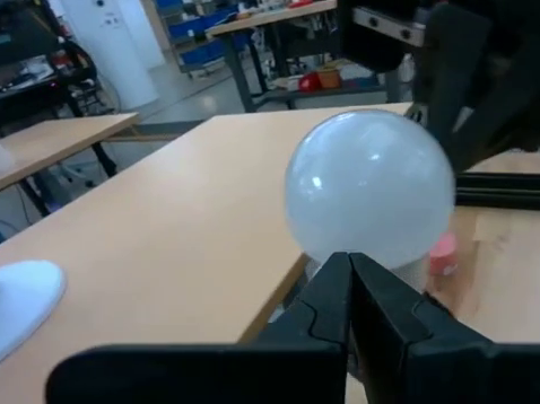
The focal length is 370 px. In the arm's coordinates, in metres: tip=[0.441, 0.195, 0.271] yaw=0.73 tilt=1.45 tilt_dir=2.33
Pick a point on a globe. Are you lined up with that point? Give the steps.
Globe: at (349, 242)
Going straight down, the gripper lands: below the image
Gap right in the image ≈ 0.001 m
Gap up in the image ≈ 0.016 m
Image right, in the arm's axes = (cos(yaw), sin(yaw)) = (cos(0.73), sin(0.73)) = (0.745, 0.667)
Image up, in the arm's axes = (-sin(yaw), cos(yaw)) = (-0.667, 0.745)
Move = gap right * image right + gap up * image up = 0.001 * (0.745, 0.667) + 0.016 * (-0.667, 0.745) = (-0.010, 0.013) m
Target = tip + move = (0.441, 0.195) + (-0.010, 0.013) = (0.431, 0.208) m
Length of the move = sqrt((-0.010)^2 + 0.013^2) = 0.016 m
Lined up (within 0.02 m)? 0.016 < 0.02, so yes
